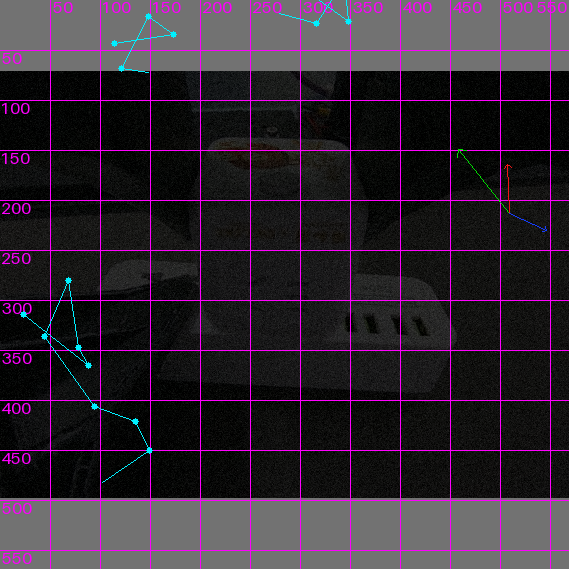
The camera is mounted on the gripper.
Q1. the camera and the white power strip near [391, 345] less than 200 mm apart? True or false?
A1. True

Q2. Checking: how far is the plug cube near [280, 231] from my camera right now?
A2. The plug cube near [280, 231] sits about 112 mm away.

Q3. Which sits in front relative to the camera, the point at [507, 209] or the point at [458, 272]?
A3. The point at [458, 272], I think.

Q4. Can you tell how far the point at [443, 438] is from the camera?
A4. Roughly 162 mm from the viewpoint.

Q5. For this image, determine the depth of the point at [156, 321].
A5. It's about 129 mm away.

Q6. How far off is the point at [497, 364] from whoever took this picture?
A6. Roughly 189 mm.

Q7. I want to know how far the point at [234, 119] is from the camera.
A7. It's roughly 355 mm from the lens.

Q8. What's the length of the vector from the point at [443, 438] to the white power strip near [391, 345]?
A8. It comes to 60 mm.

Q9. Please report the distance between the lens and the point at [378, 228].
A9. I'd say 119 mm.

